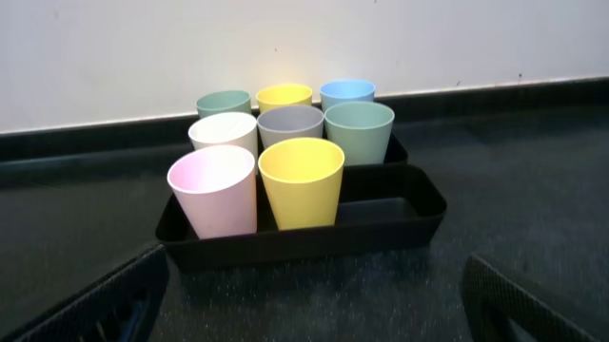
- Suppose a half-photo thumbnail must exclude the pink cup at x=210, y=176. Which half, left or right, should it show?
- right
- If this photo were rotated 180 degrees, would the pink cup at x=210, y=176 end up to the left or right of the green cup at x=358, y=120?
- right
